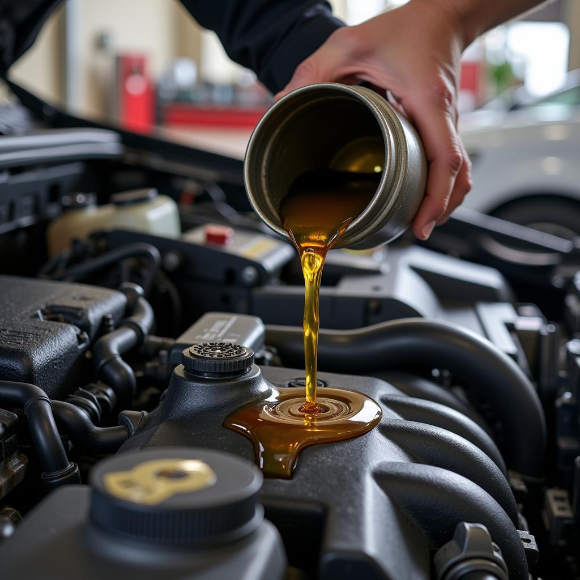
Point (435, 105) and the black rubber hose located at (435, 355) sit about 0.22 meters from each other.
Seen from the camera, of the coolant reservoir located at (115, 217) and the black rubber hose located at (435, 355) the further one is the coolant reservoir.
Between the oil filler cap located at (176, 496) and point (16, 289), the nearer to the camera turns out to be the oil filler cap located at (176, 496).
